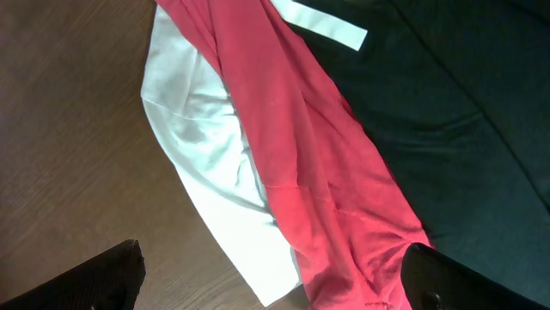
line length the red garment @ x=300, y=155 to the surface at x=27, y=111 - 26 centimeters
the surface at x=338, y=77 distance from lens - 21 centimeters
the surface at x=101, y=244 to the surface at x=440, y=24 dist - 35 centimeters
the surface at x=440, y=24 camera distance - 19 centimeters
